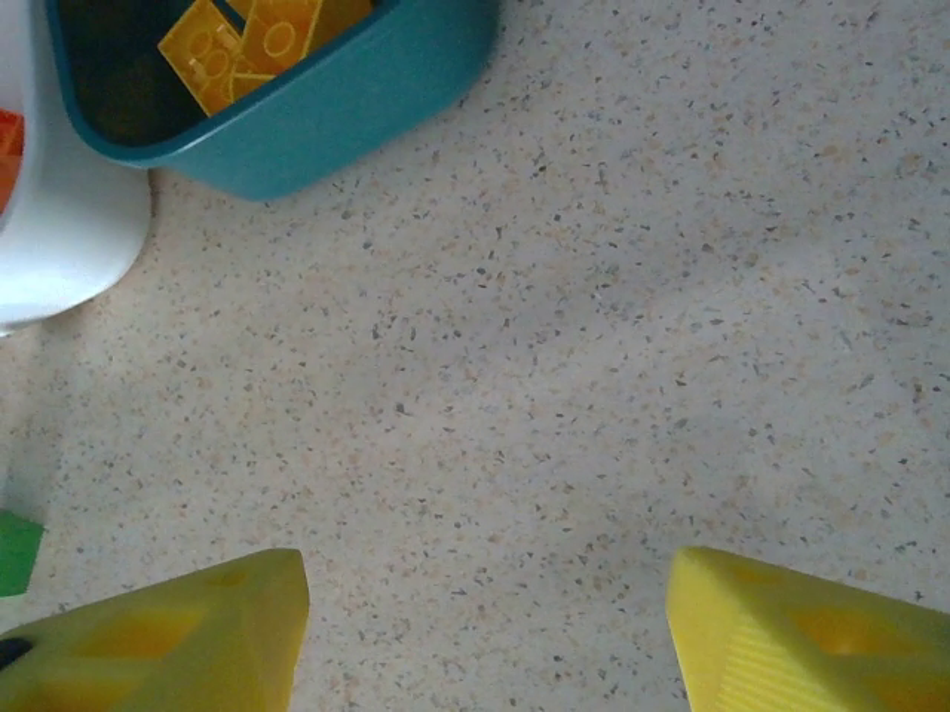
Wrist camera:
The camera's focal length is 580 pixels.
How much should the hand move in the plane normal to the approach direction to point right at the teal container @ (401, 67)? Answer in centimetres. left: 2.7 centimeters, then up: 7.5 centimeters
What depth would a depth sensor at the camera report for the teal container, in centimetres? about 18.7 centimeters
